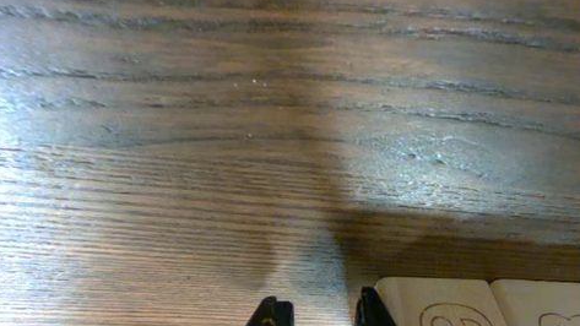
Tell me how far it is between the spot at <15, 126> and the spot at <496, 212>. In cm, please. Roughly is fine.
9cm
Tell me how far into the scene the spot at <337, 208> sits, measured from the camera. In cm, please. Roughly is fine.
8cm
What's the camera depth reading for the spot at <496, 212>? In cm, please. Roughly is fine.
8cm
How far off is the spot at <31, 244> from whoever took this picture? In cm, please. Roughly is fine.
9cm
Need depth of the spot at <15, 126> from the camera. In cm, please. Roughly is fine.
7cm
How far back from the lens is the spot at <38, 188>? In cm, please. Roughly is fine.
8cm
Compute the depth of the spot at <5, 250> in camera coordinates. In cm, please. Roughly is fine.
9cm
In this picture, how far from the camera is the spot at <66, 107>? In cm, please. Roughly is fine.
7cm
